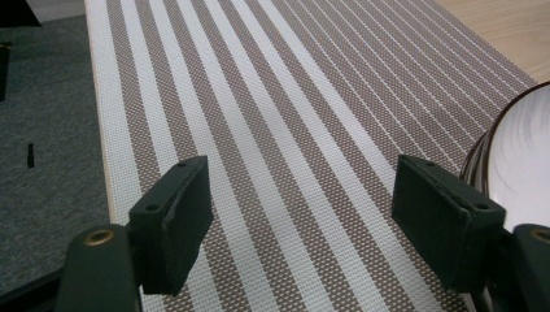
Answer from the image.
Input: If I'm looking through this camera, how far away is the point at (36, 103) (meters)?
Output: ~1.001 meters.
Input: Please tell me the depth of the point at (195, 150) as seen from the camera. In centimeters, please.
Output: ~16.6 centimeters.
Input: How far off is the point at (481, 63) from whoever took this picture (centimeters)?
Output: ~22.3 centimeters.
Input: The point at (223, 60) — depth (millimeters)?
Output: ~209 millimeters.
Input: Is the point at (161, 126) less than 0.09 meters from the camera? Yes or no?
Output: No.
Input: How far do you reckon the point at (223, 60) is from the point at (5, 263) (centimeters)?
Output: ~90.2 centimeters.
